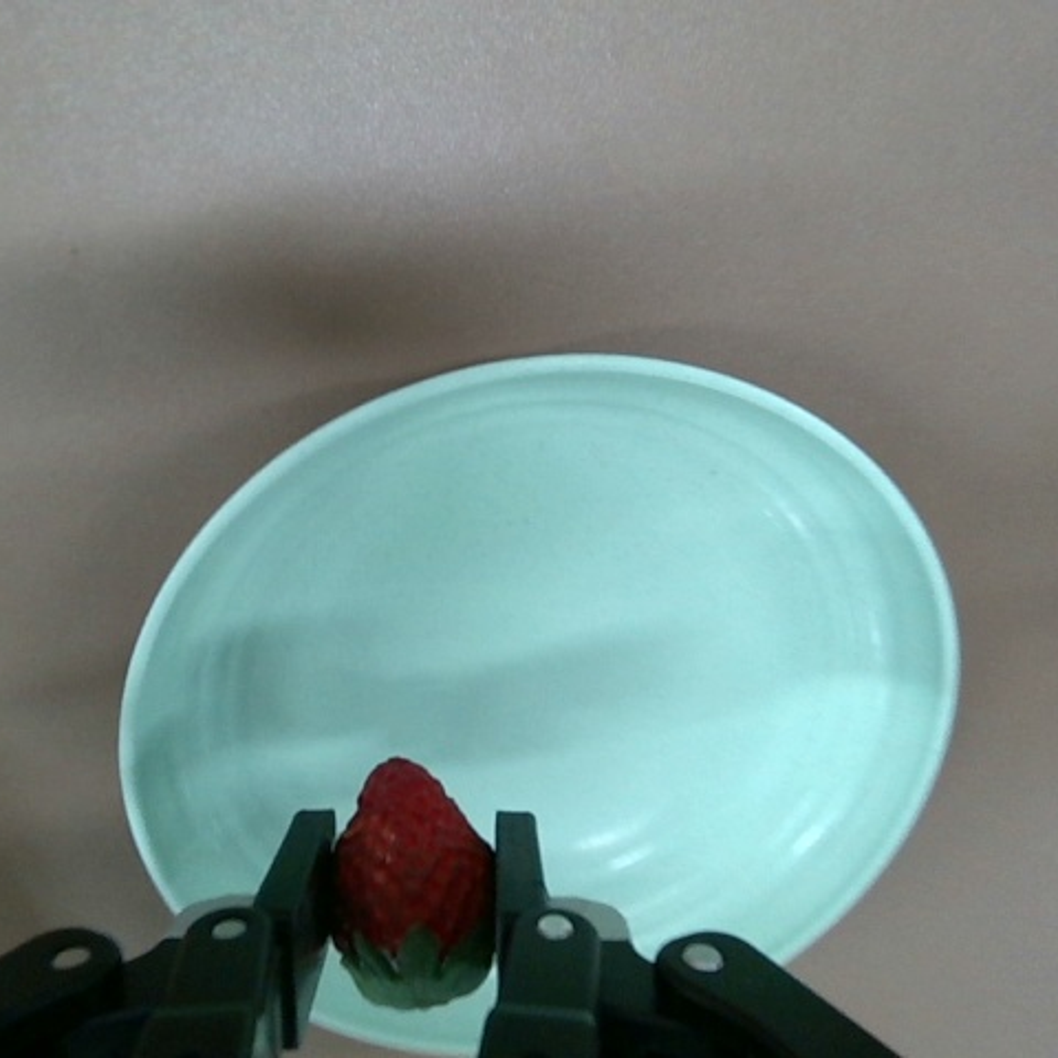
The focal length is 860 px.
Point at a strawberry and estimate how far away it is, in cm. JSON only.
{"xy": [411, 880], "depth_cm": 13.6}
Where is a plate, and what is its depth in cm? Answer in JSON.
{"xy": [635, 574], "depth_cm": 20.7}
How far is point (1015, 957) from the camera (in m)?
0.286
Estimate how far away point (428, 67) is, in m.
0.164
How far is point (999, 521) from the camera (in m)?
0.218
